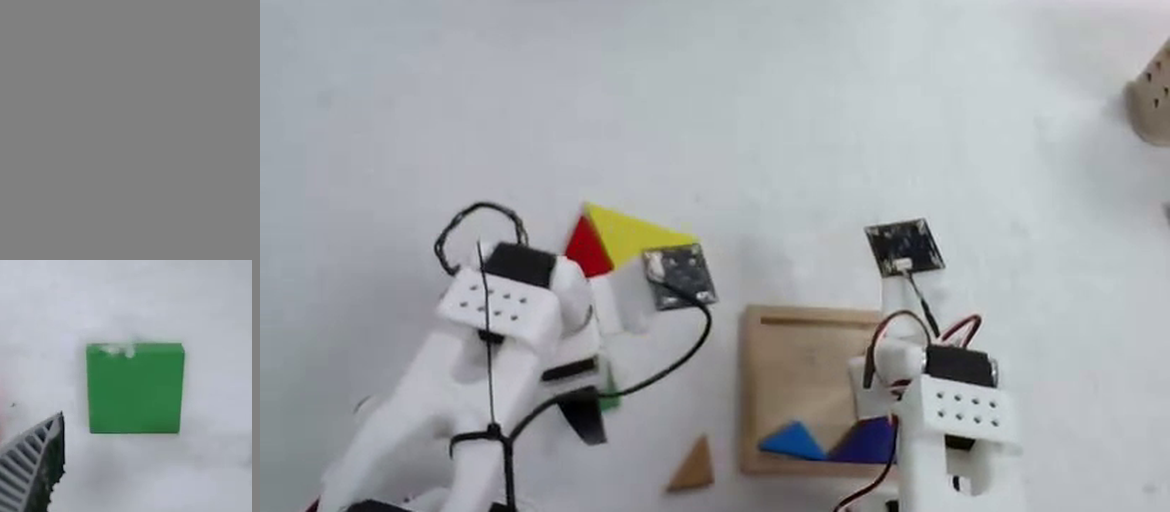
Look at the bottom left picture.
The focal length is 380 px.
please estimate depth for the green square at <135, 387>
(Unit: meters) ~0.139 meters
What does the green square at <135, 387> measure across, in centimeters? ~3.5 centimeters
